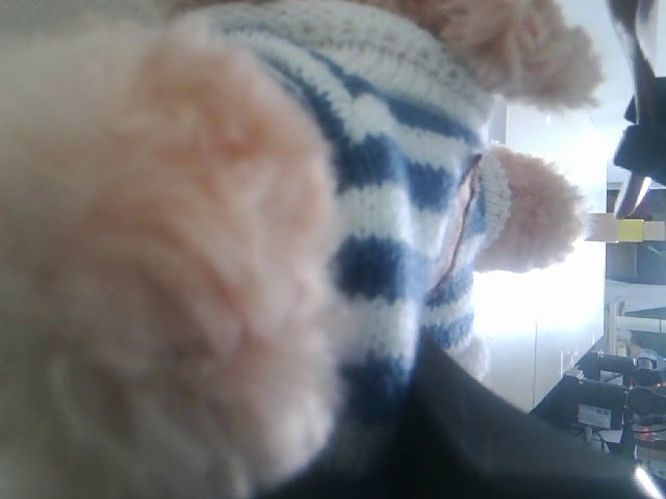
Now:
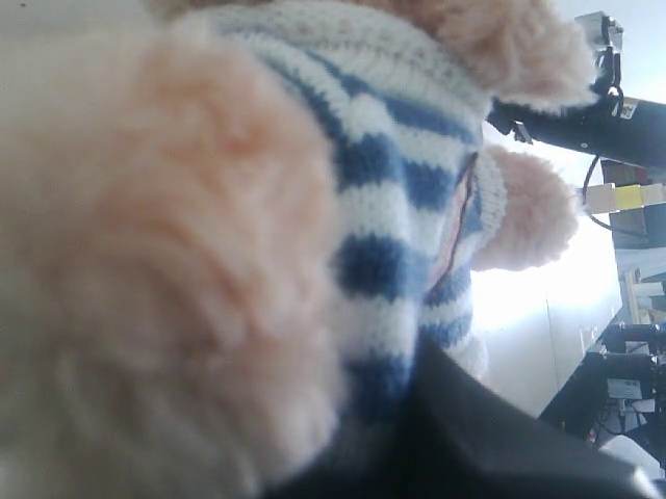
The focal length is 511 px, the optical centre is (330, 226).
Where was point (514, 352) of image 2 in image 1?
[498, 364]
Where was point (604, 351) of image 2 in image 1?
[580, 377]
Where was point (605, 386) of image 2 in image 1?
[575, 411]
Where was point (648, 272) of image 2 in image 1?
[632, 307]
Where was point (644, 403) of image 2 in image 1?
[611, 433]
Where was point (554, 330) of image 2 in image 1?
[538, 348]
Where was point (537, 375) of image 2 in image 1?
[516, 390]
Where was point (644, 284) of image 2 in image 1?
[627, 317]
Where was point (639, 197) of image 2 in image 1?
[641, 231]
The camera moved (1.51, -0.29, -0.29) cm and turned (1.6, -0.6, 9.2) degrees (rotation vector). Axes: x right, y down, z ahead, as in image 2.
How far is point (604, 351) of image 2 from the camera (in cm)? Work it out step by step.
Same point in image 1: (580, 377)
Lens distortion: small
Corrected for the turn = (580, 377) rotated by (-1.6, 0.6, -9.2) degrees = (611, 350)
Disparity in x = 611 - 604 = 7 px, too small to triangulate
Depth ~ 115.2 cm
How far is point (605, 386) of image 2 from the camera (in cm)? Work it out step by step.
Same point in image 1: (575, 411)
Lens distortion: small
Corrected for the turn = (575, 411) rotated by (-1.6, 0.6, -9.2) degrees = (612, 385)
Disparity in x = 612 - 605 = 7 px, too small to triangulate
Depth ~ 114.4 cm
